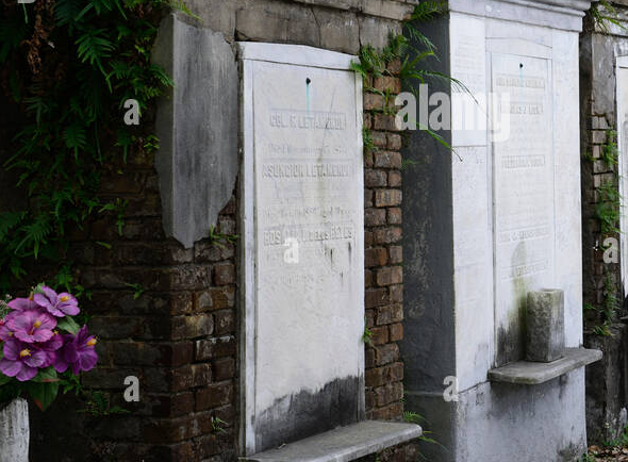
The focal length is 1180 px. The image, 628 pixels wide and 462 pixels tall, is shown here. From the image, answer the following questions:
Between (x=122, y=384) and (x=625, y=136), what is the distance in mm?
4664

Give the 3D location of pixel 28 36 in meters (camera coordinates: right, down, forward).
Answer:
(-0.98, -0.67, 4.17)

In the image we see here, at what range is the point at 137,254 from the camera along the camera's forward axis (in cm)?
419

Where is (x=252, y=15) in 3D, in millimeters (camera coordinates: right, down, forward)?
(-231, -816, 4467)

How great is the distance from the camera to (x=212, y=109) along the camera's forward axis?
168 inches

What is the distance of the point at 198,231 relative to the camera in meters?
4.24

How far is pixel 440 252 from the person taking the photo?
5.72 metres

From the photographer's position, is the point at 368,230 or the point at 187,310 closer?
the point at 187,310

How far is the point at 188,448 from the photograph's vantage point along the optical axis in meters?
4.21

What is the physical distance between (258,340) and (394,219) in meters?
1.16

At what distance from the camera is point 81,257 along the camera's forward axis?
430 centimetres

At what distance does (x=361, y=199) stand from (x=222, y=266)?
1002 mm

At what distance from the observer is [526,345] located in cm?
633

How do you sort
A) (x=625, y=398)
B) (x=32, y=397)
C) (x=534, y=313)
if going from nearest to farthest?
(x=32, y=397) < (x=534, y=313) < (x=625, y=398)

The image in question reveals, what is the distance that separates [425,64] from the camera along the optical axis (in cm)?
567

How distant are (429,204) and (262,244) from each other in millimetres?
1421

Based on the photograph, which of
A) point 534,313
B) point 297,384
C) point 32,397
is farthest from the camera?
point 534,313

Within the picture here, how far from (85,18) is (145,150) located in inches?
19.7

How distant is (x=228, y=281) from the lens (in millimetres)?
4389

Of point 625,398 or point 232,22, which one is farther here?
point 625,398

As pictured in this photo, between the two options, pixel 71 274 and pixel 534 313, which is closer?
pixel 71 274

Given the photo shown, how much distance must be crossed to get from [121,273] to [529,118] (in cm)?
295

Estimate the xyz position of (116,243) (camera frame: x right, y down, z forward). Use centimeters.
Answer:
(-68, 4, 423)
